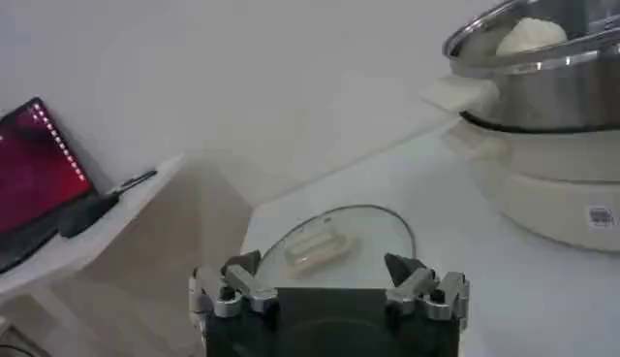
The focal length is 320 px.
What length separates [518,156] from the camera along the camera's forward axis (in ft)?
0.987

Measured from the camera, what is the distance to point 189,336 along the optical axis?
107.5cm

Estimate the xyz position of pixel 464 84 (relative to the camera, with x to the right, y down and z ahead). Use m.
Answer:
(0.151, -0.090, 0.306)

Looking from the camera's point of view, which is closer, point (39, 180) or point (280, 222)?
point (280, 222)

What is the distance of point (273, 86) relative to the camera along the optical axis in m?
0.699

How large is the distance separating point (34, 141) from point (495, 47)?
0.975m

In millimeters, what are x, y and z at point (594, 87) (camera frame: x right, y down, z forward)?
(203, -64, 225)

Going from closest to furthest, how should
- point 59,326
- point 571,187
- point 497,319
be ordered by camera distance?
point 571,187 < point 497,319 < point 59,326

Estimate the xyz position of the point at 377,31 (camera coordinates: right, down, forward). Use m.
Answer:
(0.139, -0.294, 0.636)

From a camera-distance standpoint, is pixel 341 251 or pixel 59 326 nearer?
pixel 341 251

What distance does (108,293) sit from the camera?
1004mm

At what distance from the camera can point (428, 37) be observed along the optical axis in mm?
633

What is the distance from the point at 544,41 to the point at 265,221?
579 mm

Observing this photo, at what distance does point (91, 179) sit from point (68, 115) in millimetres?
168

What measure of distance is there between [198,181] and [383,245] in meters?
0.528

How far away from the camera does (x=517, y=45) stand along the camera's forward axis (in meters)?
0.385

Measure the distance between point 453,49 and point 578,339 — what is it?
12.47 inches

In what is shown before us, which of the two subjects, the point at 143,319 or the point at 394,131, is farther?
the point at 143,319

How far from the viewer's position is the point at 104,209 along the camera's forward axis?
0.580 meters

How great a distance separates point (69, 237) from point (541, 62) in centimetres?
68.2

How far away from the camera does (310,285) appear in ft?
1.560

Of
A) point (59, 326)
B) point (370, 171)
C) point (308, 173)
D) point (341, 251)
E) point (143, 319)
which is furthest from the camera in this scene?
point (143, 319)

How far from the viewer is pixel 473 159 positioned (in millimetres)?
324
